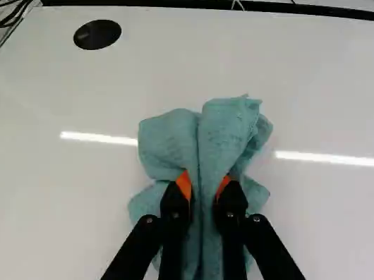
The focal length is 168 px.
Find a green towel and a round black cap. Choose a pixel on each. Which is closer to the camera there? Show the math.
Green towel: pixel (228, 131), depth ≈ 14.9 cm
Round black cap: pixel (97, 35), depth ≈ 30.9 cm
Comparison: 14.9 < 30.9
Closer: green towel
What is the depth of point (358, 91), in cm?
26.3
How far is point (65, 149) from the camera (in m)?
0.22
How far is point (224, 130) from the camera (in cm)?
14.9
